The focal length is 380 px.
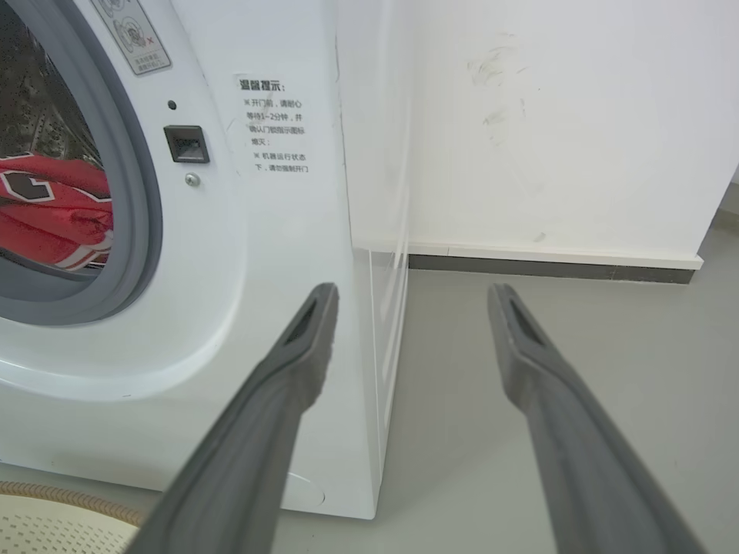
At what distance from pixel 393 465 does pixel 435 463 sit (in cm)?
6.1

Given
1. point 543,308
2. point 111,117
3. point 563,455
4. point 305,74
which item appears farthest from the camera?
point 543,308

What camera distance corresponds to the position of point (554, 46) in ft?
2.097

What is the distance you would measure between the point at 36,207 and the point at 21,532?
39.1 cm

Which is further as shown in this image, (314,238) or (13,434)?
(13,434)

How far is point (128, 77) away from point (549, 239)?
0.830 m

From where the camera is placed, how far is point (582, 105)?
680 millimetres

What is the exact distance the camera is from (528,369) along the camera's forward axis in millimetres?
81

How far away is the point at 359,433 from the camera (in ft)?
1.180

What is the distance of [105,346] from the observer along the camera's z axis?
375mm

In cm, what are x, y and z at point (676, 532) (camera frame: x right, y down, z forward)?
(4.4, 3.7, 4.9)

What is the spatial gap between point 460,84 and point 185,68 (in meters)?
0.626

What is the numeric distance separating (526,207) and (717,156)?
0.381m

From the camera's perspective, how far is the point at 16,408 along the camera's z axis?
0.442 m

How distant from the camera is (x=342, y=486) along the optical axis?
43.0cm

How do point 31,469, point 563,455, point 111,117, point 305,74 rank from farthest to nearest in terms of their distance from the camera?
point 31,469, point 111,117, point 305,74, point 563,455

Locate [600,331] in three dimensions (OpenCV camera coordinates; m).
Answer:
(0.476, 0.112, 0.736)

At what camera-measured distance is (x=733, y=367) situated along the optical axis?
63.3 cm

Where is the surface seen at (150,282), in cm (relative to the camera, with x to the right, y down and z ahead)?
(-17.2, 0.4, 31.4)

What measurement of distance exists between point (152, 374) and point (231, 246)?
0.188 meters

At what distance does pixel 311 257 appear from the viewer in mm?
246

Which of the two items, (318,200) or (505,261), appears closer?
(318,200)
